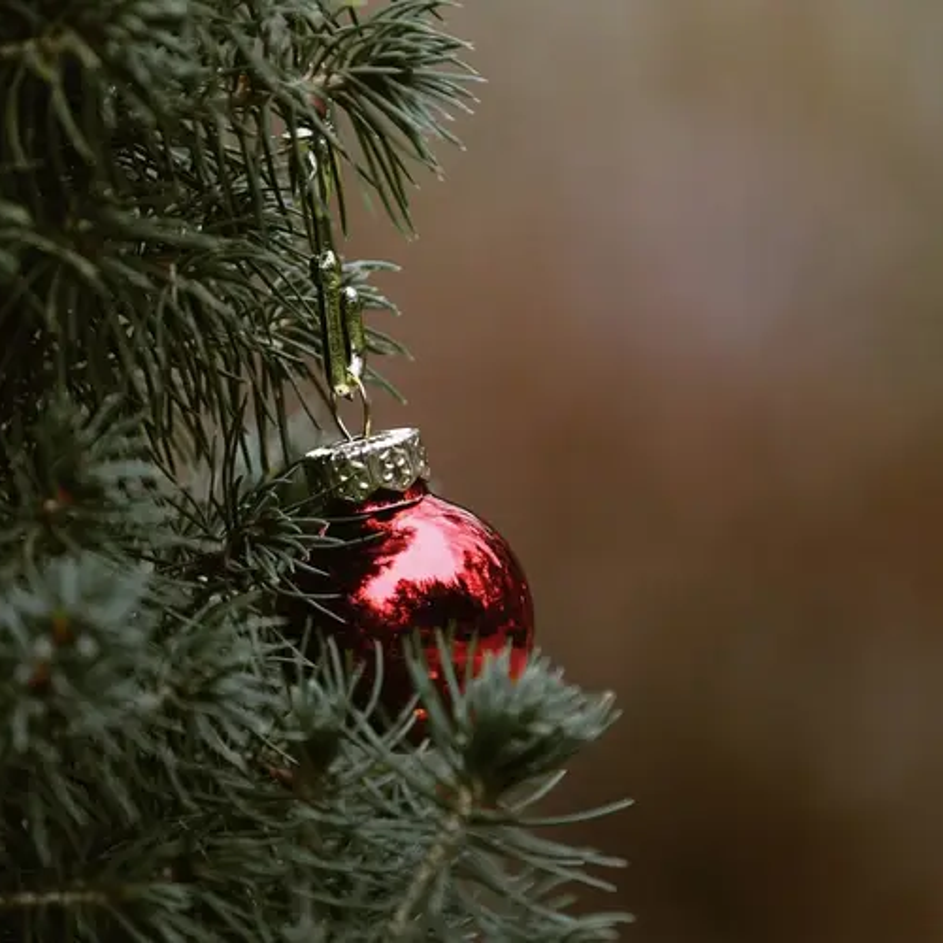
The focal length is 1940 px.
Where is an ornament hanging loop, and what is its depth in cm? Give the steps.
Position in the image: (332, 285)
Opposite edges: (310, 127), (355, 436)
Span in the image = sqrt((355 - 310)^2 + (436 - 127)^2) = 312 px
Real span: about 6.0 cm
Depth = focal length * real span / span in the image = 1940 * 6.0 / 312 = 37.3 cm
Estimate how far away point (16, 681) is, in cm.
26.9
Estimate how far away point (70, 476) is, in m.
0.293
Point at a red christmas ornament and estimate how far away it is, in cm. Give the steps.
Position in the image: (412, 568)
Opposite edges: (332, 447), (476, 670)
Span in the image = sqrt((476 - 332)^2 + (670 - 447)^2) = 265 px
Real span: about 5.0 cm
Depth = focal length * real span / span in the image = 1940 * 5.0 / 265 = 36.6 cm
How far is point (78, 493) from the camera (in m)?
0.293
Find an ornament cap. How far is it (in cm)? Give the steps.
Position in the image: (368, 464)
Opposite edges: (308, 476), (425, 453)
Span in the image = sqrt((425 - 308)^2 + (476 - 453)^2) = 119 px
Real span: about 2.3 cm
Depth = focal length * real span / span in the image = 1940 * 2.3 / 119 = 37.5 cm
